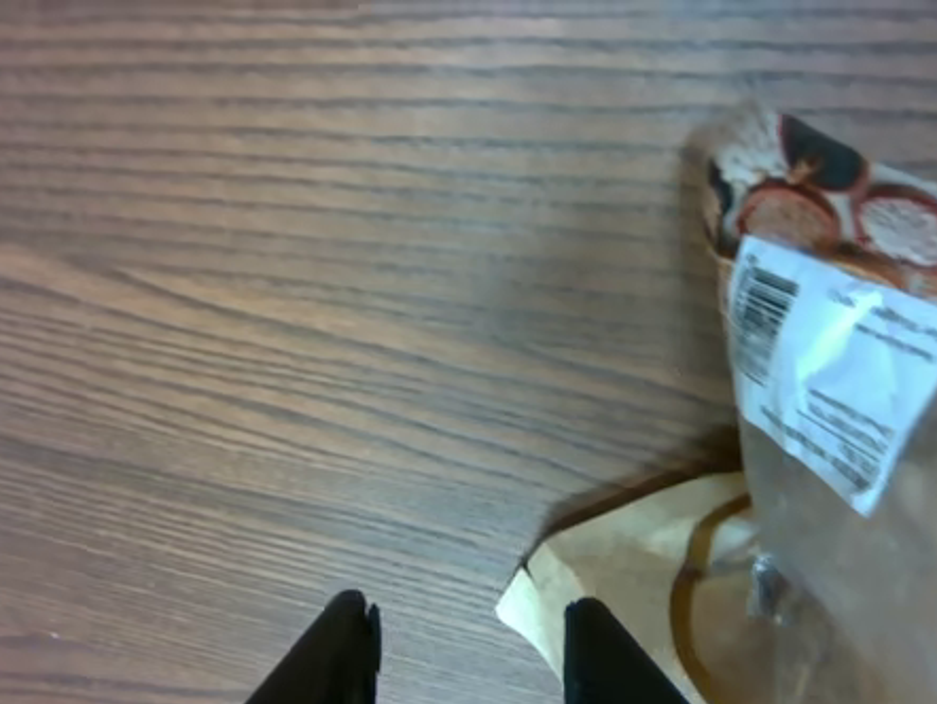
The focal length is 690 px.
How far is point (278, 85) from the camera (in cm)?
19.9
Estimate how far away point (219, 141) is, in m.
0.207
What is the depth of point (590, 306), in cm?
20.7
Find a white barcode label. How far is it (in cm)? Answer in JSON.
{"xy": [844, 348], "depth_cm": 12.7}
